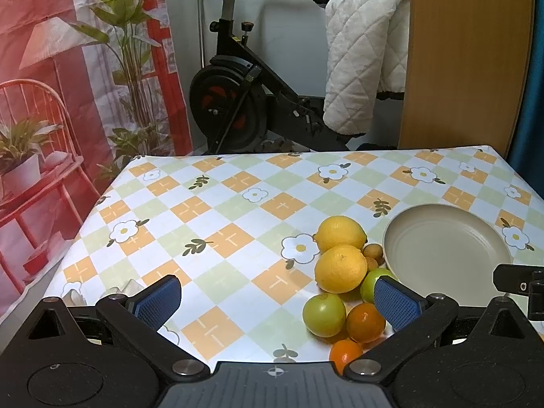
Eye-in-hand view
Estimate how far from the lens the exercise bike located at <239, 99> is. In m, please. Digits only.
1.284

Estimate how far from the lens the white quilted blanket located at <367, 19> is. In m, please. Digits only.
0.717

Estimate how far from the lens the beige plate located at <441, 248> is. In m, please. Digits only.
0.383

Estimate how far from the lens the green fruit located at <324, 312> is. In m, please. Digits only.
0.291

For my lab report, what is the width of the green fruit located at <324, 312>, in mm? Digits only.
45

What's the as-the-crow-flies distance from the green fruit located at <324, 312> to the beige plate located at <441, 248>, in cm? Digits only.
21.3

